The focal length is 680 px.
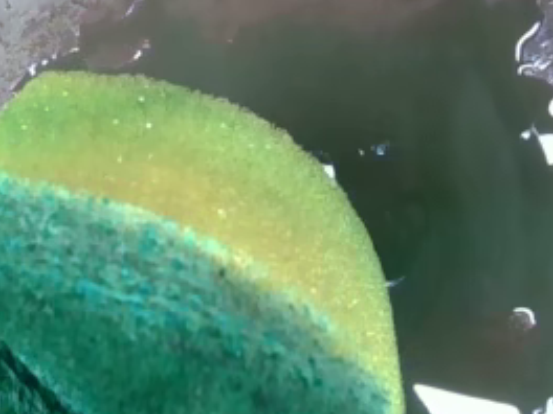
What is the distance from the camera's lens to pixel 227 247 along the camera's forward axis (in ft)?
0.24

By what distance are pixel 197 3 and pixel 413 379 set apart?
0.15m

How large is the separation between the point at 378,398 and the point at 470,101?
0.15 metres

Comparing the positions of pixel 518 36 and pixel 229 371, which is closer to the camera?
pixel 229 371

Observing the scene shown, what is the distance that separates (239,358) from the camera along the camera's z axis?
7.1cm

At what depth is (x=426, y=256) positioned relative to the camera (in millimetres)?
228

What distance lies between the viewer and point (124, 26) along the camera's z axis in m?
0.18

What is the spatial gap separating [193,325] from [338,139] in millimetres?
140

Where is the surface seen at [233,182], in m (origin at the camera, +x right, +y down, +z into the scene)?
(-0.005, -0.003, 0.081)

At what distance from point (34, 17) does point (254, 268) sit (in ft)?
0.43

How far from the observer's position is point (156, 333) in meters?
0.07

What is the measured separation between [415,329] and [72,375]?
18.2 cm

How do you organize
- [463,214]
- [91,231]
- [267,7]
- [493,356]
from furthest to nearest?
[493,356] → [463,214] → [267,7] → [91,231]

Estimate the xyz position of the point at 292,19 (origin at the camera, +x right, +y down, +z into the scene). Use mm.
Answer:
(4, -51, 187)

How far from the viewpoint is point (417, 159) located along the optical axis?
0.697 feet

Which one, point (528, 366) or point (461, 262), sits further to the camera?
point (528, 366)

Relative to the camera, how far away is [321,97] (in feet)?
0.65

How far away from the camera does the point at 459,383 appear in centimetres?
25.3

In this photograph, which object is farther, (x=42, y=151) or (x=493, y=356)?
(x=493, y=356)

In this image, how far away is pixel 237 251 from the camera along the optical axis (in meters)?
0.07

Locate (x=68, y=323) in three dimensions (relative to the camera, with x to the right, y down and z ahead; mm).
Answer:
(-22, 12, 70)

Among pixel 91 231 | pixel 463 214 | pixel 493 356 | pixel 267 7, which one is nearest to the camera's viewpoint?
pixel 91 231
